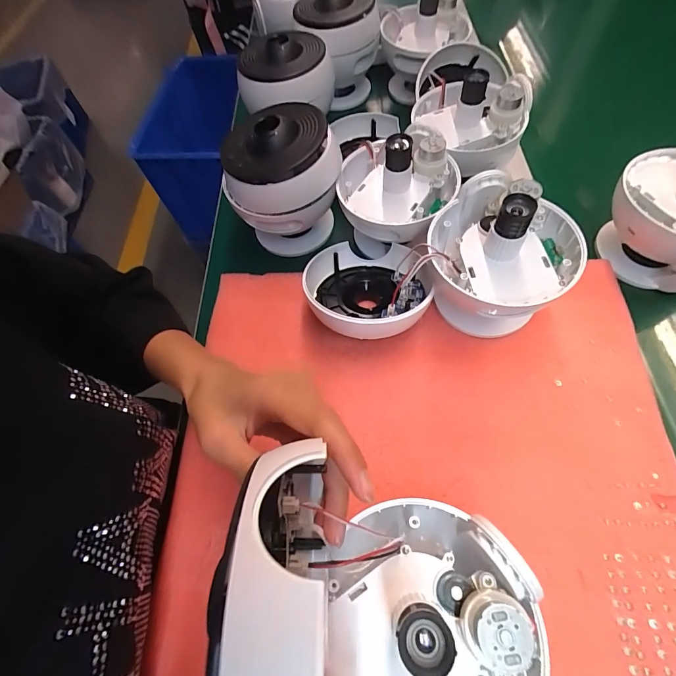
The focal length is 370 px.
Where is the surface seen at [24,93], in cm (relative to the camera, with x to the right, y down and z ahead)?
(-129.5, -100.7, 151.5)

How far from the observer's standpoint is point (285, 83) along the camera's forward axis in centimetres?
40.7

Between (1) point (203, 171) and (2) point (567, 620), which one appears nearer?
(2) point (567, 620)

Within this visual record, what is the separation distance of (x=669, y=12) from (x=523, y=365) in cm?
115.7

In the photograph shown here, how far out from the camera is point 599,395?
303mm

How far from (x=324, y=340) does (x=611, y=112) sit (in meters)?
1.29

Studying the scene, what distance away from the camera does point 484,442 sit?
30.3cm

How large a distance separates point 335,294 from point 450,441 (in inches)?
6.71

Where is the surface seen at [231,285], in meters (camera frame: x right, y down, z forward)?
(-0.116, -0.058, 0.400)

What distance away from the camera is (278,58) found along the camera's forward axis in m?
0.42

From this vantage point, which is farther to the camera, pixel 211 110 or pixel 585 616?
pixel 211 110

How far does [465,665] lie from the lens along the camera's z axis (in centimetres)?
18.4

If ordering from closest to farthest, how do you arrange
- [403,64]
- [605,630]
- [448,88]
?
[605,630]
[448,88]
[403,64]

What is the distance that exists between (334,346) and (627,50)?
4.127 ft

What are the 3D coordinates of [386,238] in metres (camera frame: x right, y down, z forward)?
(0.047, -0.096, 0.354)

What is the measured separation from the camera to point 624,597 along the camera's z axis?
24.3 centimetres

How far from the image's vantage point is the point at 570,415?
30.1 centimetres

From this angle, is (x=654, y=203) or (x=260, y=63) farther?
(x=260, y=63)

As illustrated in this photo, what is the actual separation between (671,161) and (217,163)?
77.6 cm

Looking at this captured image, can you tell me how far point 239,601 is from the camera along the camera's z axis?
0.11 meters

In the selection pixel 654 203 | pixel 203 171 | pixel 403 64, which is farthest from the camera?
pixel 203 171

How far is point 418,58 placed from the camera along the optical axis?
46.3 centimetres

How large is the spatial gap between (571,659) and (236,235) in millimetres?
443
